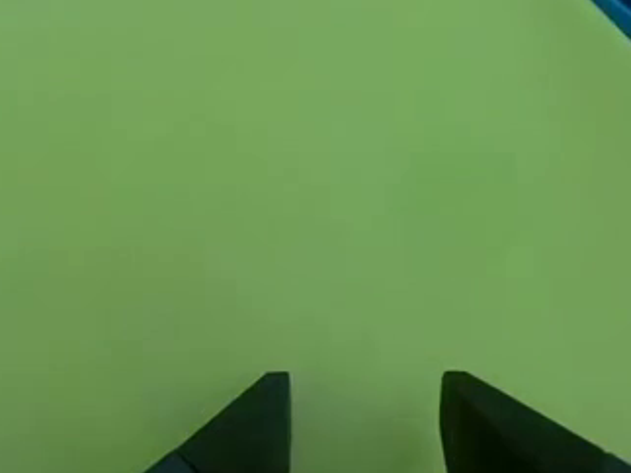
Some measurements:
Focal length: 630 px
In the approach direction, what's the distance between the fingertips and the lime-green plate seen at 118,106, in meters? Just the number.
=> 0.040
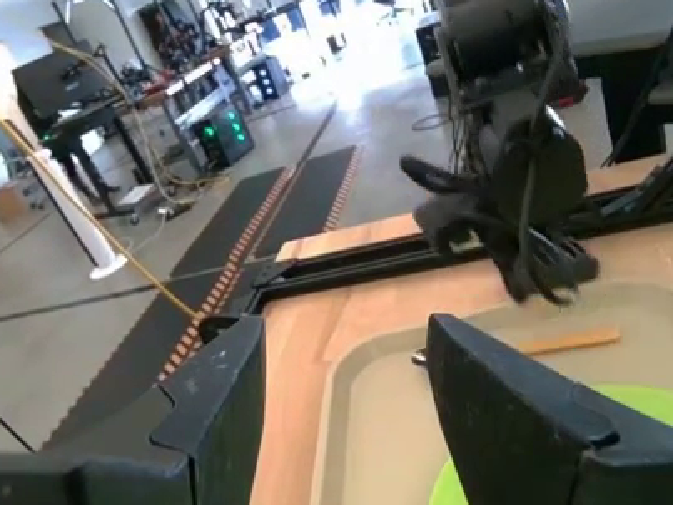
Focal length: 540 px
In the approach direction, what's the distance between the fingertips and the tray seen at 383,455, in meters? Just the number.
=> 0.302
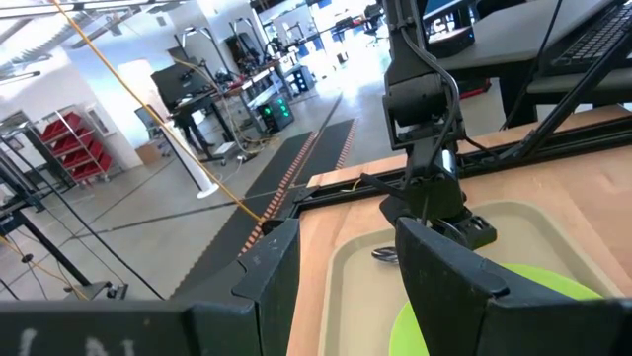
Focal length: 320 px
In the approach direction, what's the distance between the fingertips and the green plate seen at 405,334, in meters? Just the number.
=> 0.221
